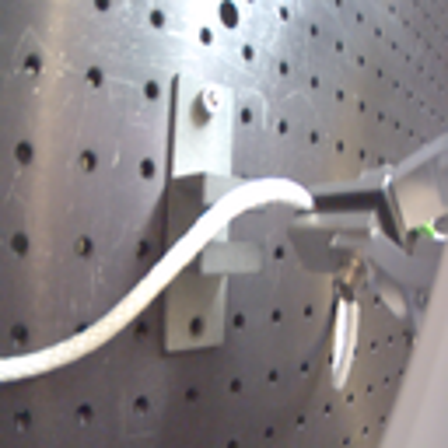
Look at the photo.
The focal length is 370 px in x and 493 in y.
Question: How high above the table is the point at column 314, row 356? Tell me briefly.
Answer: It's 0.0 centimeters up.

